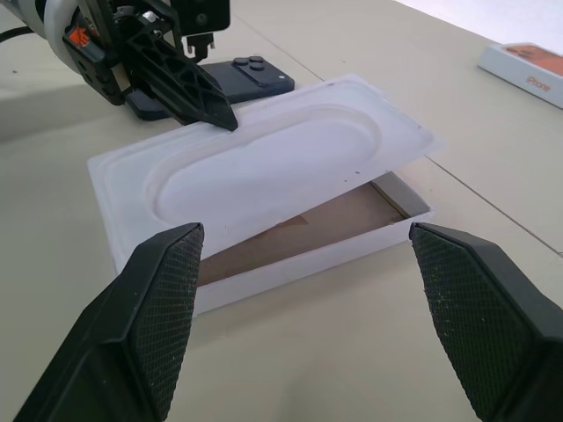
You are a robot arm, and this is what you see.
Q: From end to end, how long is the lid at pixel [305, 145]?
A: 1.388 m
B: 0.180 m
C: 0.703 m
D: 0.356 m
A: B: 0.180 m
Q: I'd like the distance from the camera to the lid at pixel [305, 145].
A: 0.658 m
B: 0.197 m
C: 0.108 m
D: 0.361 m
A: B: 0.197 m
